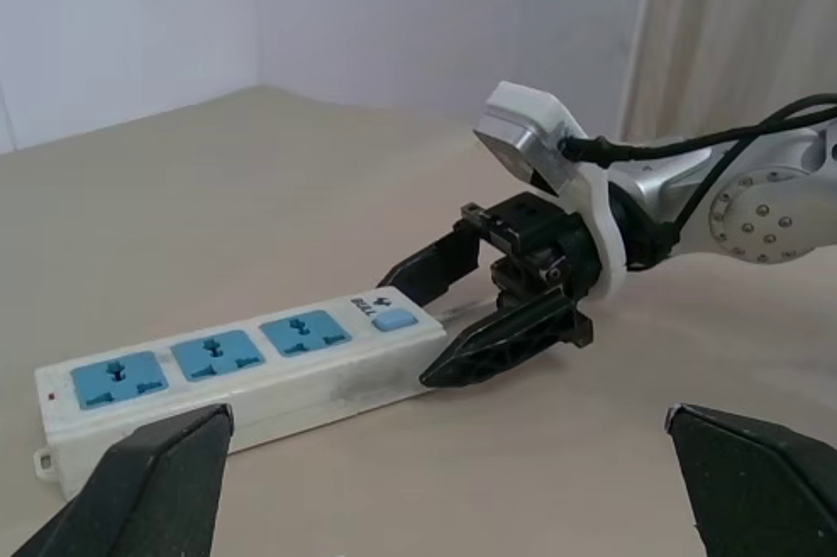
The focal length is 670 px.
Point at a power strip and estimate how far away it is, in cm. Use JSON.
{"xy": [310, 366], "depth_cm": 28.1}
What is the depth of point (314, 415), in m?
0.293
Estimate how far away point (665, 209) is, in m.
0.320
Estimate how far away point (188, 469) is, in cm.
8.4
